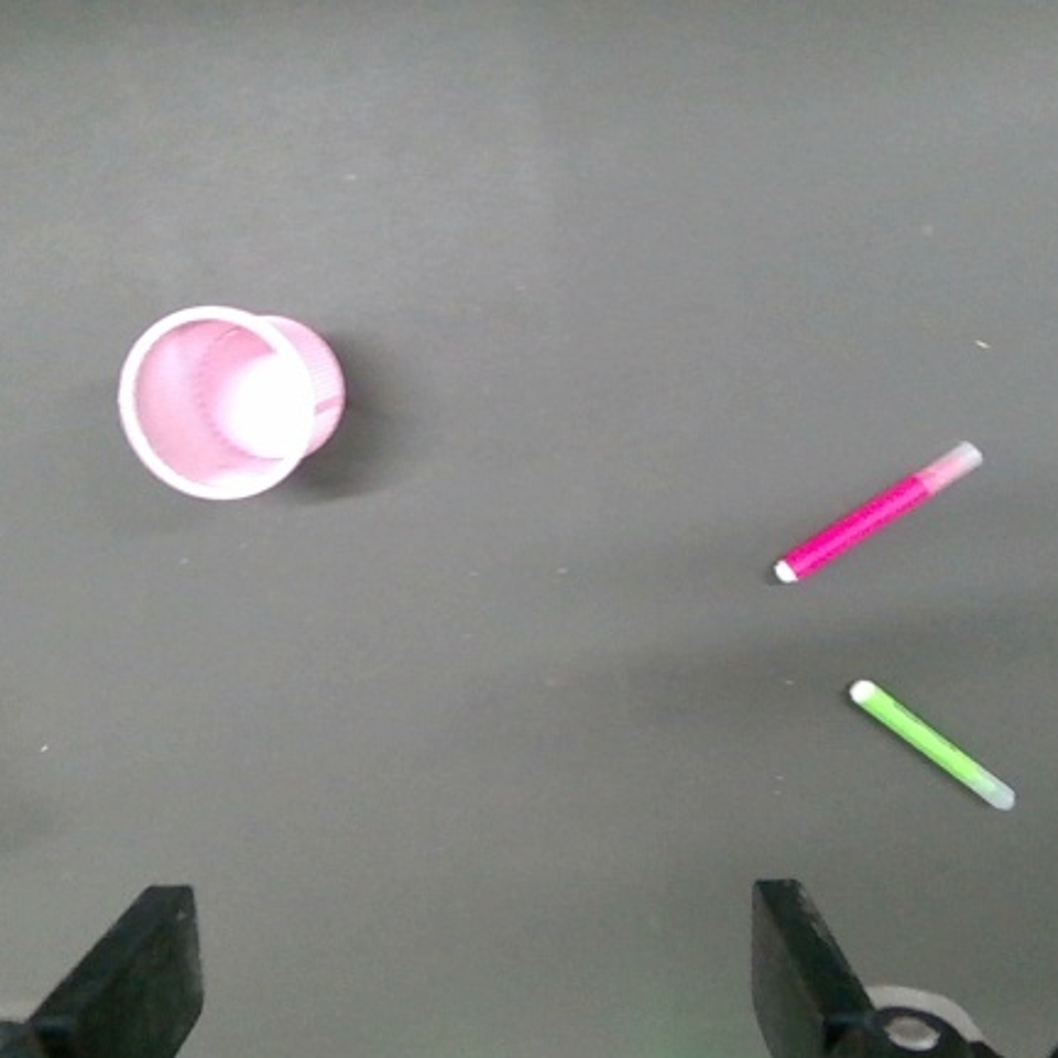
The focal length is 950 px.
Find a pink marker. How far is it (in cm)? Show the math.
Location: (963, 459)
Endpoints: (777, 576), (976, 451)
Size in the image = √((976 - 777)² + (576 - 451)²) = 235 px
True size ≈ 13.6 cm
Depth = focal length · true size / size in the image = 950 · 13.6 / 235 = 55.0 cm
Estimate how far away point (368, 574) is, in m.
0.570
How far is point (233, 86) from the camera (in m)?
0.498
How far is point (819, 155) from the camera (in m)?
0.512
